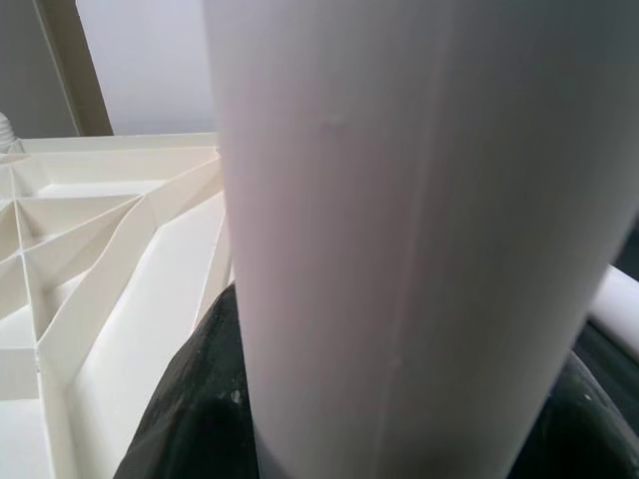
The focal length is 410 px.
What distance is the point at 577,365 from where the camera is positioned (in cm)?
6.5

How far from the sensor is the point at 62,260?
0.253m

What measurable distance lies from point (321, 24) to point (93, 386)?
194mm

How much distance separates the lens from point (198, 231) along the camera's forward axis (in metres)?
0.309

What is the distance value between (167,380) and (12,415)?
15.4cm

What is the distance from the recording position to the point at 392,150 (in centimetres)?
4.3

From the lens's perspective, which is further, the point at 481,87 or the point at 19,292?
the point at 19,292

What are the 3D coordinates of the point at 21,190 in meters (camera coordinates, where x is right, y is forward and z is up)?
(-0.264, 0.354, 0.038)

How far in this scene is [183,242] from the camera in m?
0.293

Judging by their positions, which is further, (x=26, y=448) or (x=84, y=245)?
(x=84, y=245)

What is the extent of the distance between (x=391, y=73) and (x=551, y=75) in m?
0.016

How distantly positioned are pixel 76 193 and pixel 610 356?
0.407m

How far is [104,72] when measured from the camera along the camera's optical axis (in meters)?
0.429

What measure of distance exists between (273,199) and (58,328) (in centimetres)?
20.7

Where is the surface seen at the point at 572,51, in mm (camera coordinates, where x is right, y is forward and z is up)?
(24, 39, 18)

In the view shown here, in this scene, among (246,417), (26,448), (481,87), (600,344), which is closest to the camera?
(481,87)

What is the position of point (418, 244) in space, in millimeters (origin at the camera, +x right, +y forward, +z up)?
(11, 47, -1)

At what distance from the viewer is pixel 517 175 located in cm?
4.3

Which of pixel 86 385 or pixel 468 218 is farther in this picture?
pixel 86 385

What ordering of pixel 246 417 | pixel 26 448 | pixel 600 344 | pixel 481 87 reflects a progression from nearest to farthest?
pixel 481 87
pixel 246 417
pixel 26 448
pixel 600 344

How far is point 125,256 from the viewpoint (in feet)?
0.872

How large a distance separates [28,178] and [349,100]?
423mm

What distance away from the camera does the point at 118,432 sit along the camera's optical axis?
16.1cm
